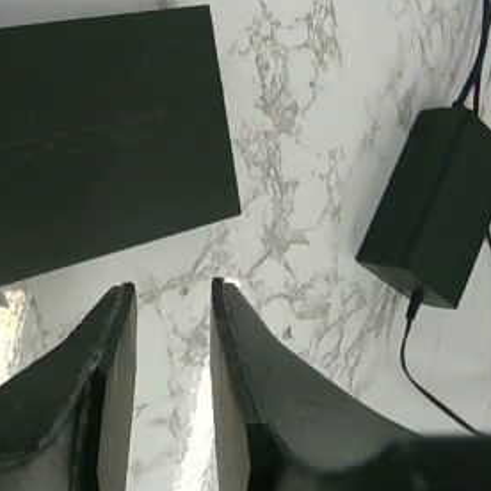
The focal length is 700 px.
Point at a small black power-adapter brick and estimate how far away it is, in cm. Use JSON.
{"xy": [442, 196], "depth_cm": 39.2}
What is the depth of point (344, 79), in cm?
39.7
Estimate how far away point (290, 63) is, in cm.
37.6
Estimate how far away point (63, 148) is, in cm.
28.5
